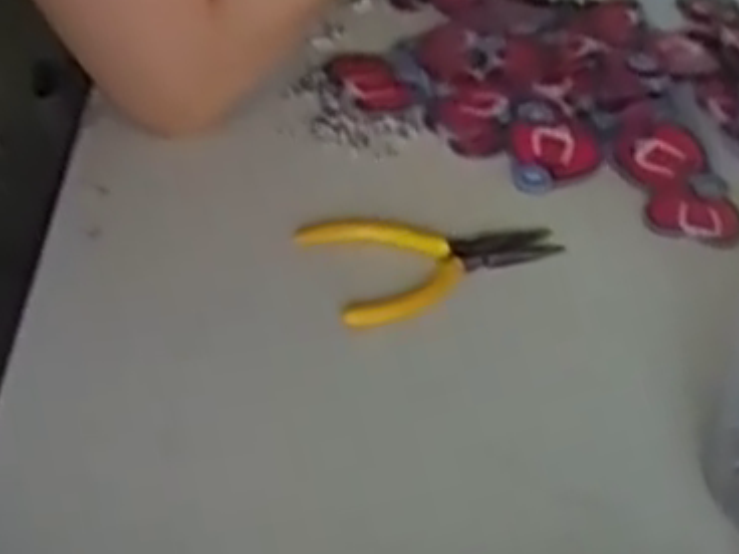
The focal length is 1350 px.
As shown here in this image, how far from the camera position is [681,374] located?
57.6cm

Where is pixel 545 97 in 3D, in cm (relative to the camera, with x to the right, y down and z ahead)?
(9.9, -9.8, 75.6)

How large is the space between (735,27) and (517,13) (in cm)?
12.9

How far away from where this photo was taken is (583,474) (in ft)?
1.764

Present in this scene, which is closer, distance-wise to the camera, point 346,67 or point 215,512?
point 215,512

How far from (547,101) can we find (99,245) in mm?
267

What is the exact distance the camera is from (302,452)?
0.537 meters

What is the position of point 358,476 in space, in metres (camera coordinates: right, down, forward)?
(-0.004, 0.080, 0.529)

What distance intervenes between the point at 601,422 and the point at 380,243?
0.475ft

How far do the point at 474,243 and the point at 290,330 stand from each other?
115mm

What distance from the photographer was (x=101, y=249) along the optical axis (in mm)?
630

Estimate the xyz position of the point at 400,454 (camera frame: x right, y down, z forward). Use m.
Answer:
(0.013, 0.072, 0.539)

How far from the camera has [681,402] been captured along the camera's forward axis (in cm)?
56.3

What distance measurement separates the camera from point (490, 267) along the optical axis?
644 millimetres

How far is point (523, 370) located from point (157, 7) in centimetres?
24.4

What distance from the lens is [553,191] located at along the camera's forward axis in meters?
0.702

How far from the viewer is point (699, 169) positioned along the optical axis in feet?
2.346

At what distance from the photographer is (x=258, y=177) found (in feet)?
2.209

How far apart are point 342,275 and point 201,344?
0.081 meters
